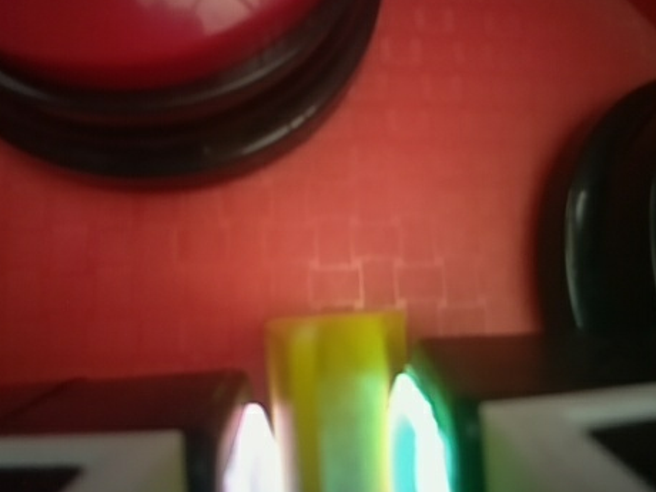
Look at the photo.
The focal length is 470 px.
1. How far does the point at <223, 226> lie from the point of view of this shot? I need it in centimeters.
8.6 cm
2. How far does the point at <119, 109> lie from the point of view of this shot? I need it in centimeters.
6.6 cm
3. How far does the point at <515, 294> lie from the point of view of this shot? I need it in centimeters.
9.1 cm
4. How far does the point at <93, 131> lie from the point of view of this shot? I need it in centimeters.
7.1 cm
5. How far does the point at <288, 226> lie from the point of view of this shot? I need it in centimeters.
8.7 cm
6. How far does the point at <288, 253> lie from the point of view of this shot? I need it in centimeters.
8.7 cm
